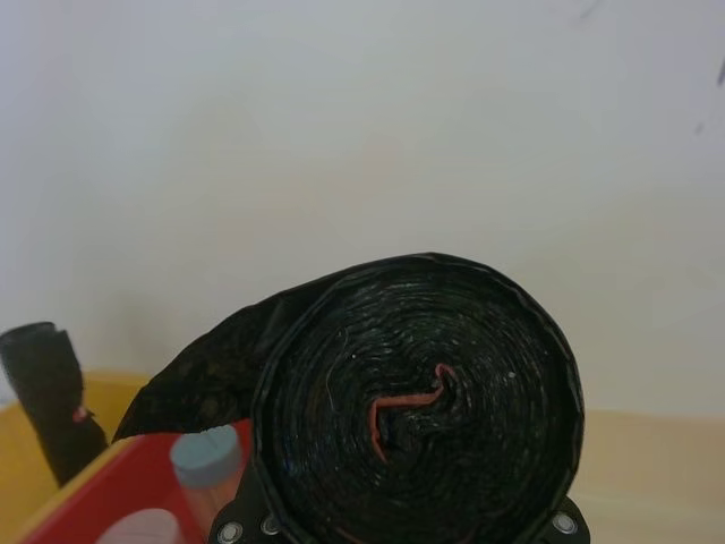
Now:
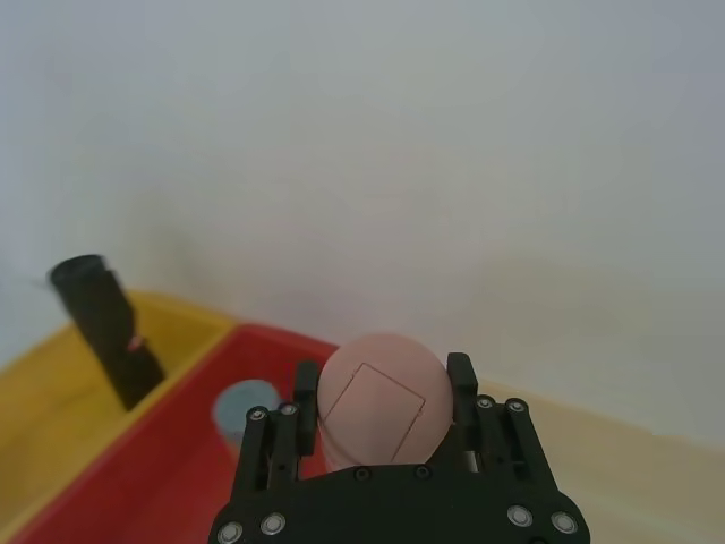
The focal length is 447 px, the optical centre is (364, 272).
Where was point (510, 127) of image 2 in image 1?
[378, 182]
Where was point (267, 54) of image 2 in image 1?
[190, 155]
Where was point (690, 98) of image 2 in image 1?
[480, 145]
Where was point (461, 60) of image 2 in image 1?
[336, 140]
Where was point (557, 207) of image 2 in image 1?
[422, 235]
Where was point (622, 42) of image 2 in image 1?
[433, 117]
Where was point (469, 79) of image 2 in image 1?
[344, 153]
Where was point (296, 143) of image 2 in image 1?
[216, 221]
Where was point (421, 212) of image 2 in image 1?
[325, 261]
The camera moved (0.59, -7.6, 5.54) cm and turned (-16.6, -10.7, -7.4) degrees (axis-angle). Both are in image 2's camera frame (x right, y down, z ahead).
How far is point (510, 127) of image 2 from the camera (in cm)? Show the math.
Match in image 1: (378, 182)
Lens distortion: small
With the camera's turn undone = (378, 182) rotated by (16.6, 10.7, 7.4) degrees = (492, 39)
Shift in y = 39 - 127 = -88 px
Pixels from centre = 39 - 272 = -233 px
Depth = (focal length · move down - pixels from centre · move ahead) / shift = (447 · (-7.6) - (-233) · 5.54) / (-88) = (-3397.2 - (-1290.82)) / (-88) = -2106.38 / (-88) = 23.9 cm
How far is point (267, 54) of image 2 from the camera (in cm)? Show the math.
Match in image 1: (190, 155)
Lens distortion: small
With the camera's turn undone = (190, 155) rotated by (16.6, 10.7, 7.4) degrees = (291, -7)
Shift in y = -7 - 54 = -61 px
Pixels from centre = -7 - 272 = -279 px
Depth = (focal length · move down - pixels from centre · move ahead) / shift = (447 · (-7.6) - (-279) · 5.54) / (-61) = (-3397.2 - (-1545.66)) / (-61) = -1851.54 / (-61) = 30.4 cm
